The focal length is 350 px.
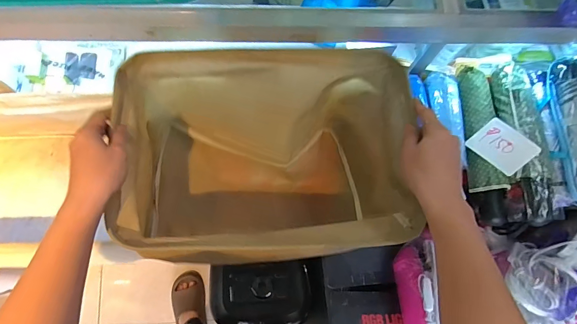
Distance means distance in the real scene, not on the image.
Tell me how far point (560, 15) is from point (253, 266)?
691 millimetres

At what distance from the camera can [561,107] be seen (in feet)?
2.07

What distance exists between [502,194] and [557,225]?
21.9 cm

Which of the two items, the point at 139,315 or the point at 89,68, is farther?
the point at 139,315

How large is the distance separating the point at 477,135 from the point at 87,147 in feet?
2.00

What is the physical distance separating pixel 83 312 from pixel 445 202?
4.281 ft

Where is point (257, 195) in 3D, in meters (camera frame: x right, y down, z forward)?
(-0.064, 0.068, 0.681)

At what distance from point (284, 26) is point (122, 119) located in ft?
1.00

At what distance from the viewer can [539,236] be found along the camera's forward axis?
74.7 centimetres

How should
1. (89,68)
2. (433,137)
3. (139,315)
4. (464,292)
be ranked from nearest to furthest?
(464,292) < (433,137) < (89,68) < (139,315)

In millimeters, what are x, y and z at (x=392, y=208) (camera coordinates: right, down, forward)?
(157, 73, 548)

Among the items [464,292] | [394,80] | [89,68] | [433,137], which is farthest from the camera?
[89,68]

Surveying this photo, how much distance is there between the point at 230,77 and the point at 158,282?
1.05 meters

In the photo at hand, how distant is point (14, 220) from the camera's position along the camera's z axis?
69.8cm

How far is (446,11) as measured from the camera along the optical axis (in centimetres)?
58.1

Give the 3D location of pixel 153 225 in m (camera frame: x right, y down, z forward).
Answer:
(-0.253, 0.119, 0.618)

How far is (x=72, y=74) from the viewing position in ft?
2.26

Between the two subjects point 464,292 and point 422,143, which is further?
point 422,143

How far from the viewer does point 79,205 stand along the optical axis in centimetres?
36.6

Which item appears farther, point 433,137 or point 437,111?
point 437,111

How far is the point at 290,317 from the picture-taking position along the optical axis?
772 millimetres

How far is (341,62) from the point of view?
53.6 cm

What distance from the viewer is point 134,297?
1271 millimetres
